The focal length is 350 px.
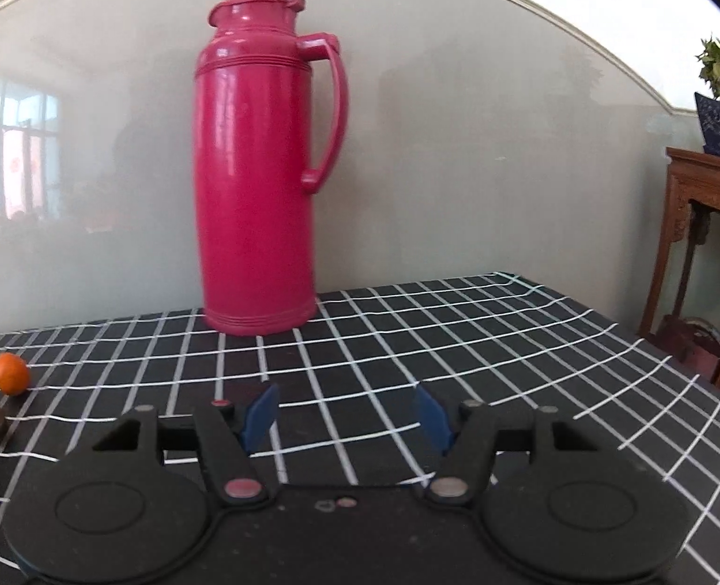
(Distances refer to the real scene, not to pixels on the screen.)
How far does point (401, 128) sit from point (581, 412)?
0.410 meters

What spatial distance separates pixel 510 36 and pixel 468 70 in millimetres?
140

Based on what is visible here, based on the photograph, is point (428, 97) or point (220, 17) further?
point (428, 97)

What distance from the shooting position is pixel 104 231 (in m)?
0.356

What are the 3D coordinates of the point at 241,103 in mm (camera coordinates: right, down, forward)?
(-108, -177, 278)

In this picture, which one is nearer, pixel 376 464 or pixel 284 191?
pixel 376 464

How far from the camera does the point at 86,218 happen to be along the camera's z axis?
340 millimetres

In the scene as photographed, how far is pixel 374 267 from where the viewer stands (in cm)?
50.0

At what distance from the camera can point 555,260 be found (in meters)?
0.633

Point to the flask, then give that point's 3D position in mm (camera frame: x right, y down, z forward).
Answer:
(258,183), at (-94, -102, 307)

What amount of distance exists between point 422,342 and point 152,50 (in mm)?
481

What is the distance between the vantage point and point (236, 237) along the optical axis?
0.320 metres

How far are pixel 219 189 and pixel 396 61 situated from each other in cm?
31.3

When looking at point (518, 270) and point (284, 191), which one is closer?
point (284, 191)

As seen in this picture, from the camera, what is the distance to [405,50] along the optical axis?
41.3 centimetres

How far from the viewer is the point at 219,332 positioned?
0.345 meters

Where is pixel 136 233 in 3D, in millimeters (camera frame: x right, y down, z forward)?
(-281, -77, 374)

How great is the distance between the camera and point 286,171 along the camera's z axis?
31.4 cm
